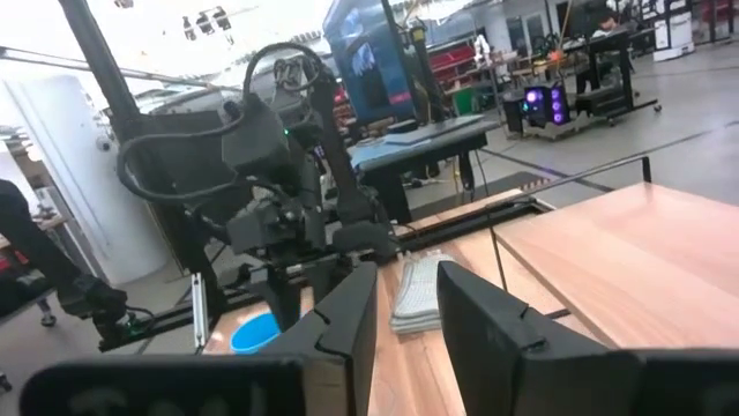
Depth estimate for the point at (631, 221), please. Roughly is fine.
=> The distance from the camera to the point at (631, 221) is 0.4 meters.
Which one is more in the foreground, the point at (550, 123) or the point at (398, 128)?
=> The point at (550, 123) and the point at (398, 128) differ in depth, and the closer of them is the point at (398, 128).
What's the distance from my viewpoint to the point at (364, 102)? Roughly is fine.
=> The depth at the point at (364, 102) is 1.3 meters.
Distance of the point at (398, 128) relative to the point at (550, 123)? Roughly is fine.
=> distance from the point at (550, 123) to the point at (398, 128) is roughly 3.5 meters
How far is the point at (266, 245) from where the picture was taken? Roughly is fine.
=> The camera's distance to the point at (266, 245) comes out to 0.4 meters.
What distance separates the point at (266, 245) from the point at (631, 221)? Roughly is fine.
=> The estimated distance from the point at (631, 221) to the point at (266, 245) is 0.4 meters.
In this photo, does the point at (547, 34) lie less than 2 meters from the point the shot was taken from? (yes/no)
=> No.
